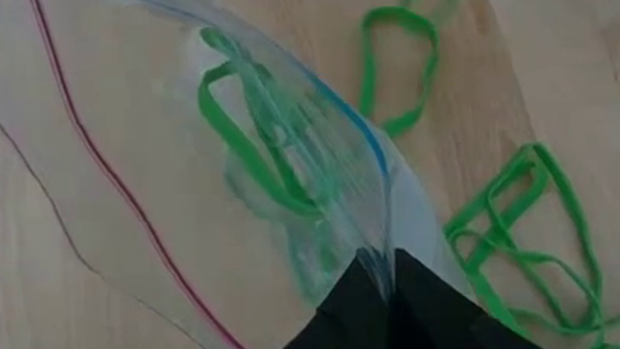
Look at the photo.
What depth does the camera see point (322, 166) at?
Close to 21.4 cm.
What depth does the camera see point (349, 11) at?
Close to 23.4 cm.
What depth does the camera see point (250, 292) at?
Close to 20.8 cm.
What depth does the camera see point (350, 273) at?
Close to 8.9 cm.
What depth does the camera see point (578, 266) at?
Close to 19.0 cm.
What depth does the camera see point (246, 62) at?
Close to 23.2 cm.
